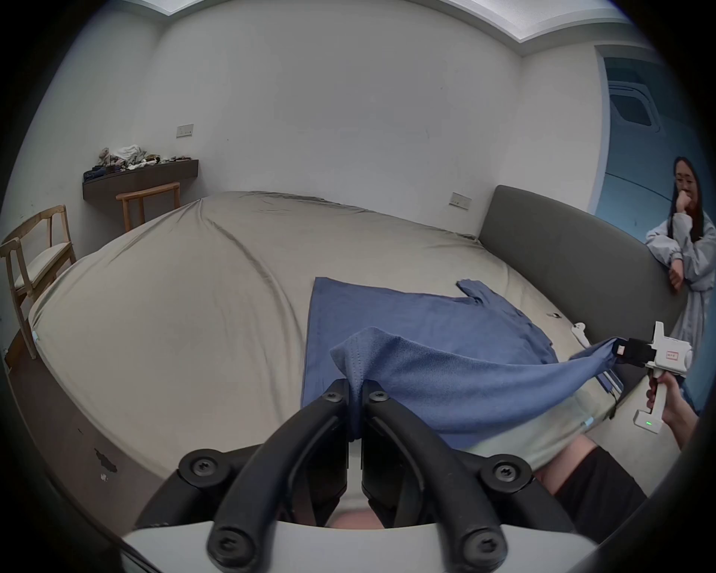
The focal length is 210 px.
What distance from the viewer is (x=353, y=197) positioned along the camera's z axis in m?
1.375

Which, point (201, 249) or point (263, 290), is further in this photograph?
point (201, 249)

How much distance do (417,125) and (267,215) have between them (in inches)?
44.61

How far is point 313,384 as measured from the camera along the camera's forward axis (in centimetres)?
26.9

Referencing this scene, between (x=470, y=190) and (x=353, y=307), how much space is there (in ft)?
4.835

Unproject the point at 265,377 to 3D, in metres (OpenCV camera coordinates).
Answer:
(-0.128, 0.125, 0.259)

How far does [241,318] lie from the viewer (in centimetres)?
33.9

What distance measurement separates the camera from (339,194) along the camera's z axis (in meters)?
1.363

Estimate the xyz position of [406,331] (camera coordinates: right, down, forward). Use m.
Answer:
(0.096, 0.088, 0.410)

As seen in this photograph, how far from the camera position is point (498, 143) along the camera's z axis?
3.737ft

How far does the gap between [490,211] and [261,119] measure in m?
1.778

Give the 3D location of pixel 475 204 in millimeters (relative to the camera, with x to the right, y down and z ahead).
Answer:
(909, -647, 1408)

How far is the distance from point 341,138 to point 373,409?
1488 mm

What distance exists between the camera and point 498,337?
1.485 feet

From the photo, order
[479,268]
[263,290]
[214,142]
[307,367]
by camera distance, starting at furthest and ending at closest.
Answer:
[214,142], [479,268], [263,290], [307,367]

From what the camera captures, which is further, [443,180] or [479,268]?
[443,180]

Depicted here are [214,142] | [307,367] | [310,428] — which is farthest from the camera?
[214,142]

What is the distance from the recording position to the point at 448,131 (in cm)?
113.1

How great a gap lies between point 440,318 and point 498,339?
0.545 ft

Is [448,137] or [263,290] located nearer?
[263,290]

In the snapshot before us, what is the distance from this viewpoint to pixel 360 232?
908mm

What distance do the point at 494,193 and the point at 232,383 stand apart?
5.991 feet

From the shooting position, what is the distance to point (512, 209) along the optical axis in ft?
3.674
